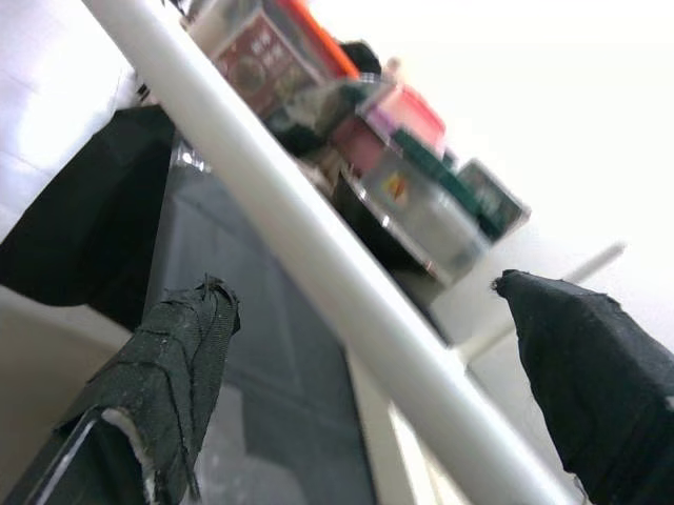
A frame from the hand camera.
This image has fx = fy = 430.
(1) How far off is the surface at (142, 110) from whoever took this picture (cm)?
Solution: 74.3
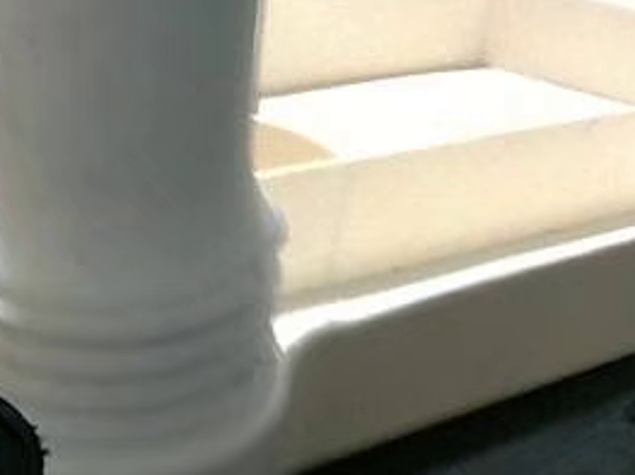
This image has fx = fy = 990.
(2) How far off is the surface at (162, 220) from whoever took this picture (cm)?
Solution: 12.4
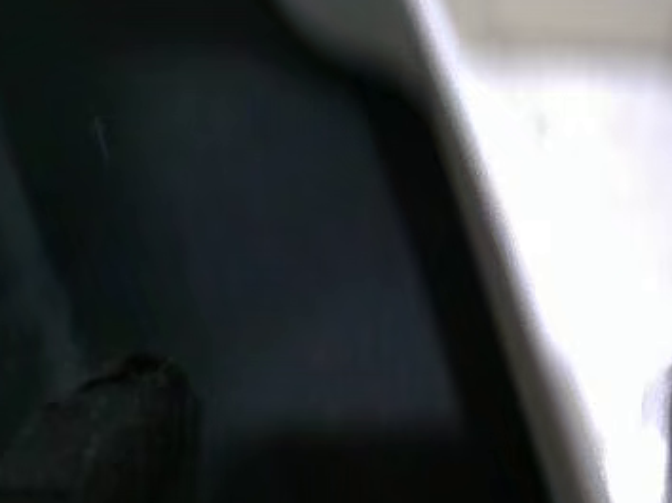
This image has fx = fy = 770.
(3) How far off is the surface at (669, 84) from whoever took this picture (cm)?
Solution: 13.8
